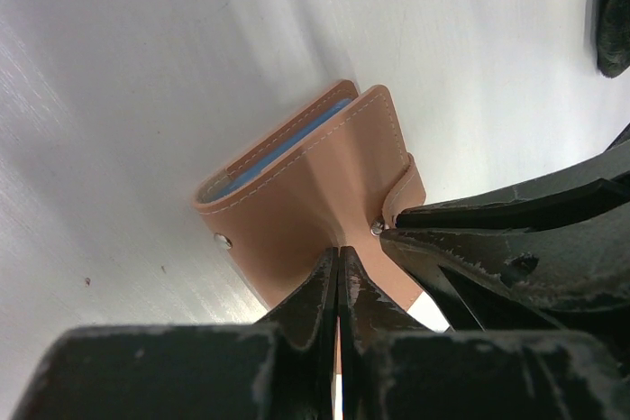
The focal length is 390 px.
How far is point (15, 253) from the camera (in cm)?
9.9
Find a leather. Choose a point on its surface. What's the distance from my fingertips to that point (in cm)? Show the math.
Where the fingertips would meet: at (338, 253), depth ≈ 14.9 cm
Leather: at (341, 181), depth ≈ 13.8 cm
Forward = object depth - fingertip depth = 13.8 - 14.9 = -1.1 cm
Right of the fingertips ≈ 0.1 cm
Down from the fingertips ≈ -2.7 cm
Distance = √(forward² + right² + down²) = √((-1.1)² + 0.1² + (-2.7)²) = 2.9 cm
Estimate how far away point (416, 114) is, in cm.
17.7
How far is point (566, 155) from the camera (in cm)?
29.6
